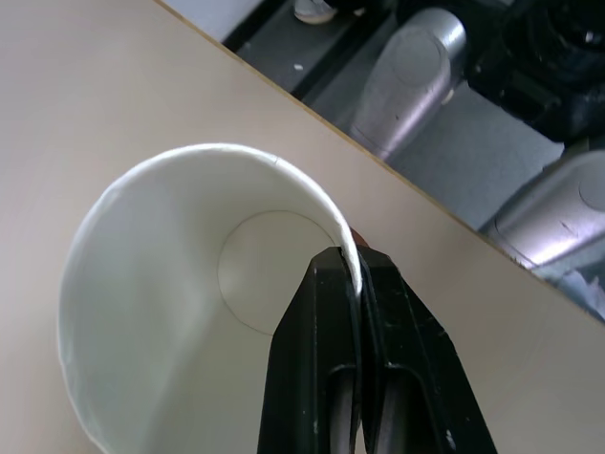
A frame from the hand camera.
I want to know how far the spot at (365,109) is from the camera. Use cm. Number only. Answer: 48.0
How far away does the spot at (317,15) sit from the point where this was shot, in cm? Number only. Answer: 103.3
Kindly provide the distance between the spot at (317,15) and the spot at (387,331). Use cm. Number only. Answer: 114.2
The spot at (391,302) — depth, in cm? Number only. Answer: 6.6
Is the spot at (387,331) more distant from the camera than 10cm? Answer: Nope.
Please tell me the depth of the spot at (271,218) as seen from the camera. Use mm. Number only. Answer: 138
